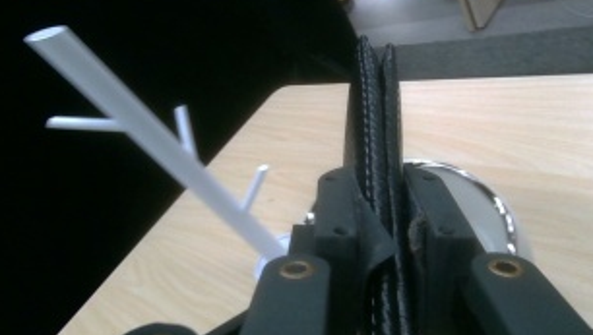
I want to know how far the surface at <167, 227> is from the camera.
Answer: 575 mm
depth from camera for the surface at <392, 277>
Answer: 81 mm
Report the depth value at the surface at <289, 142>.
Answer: 559 mm
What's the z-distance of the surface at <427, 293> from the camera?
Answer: 75 mm
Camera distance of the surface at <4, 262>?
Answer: 803 mm
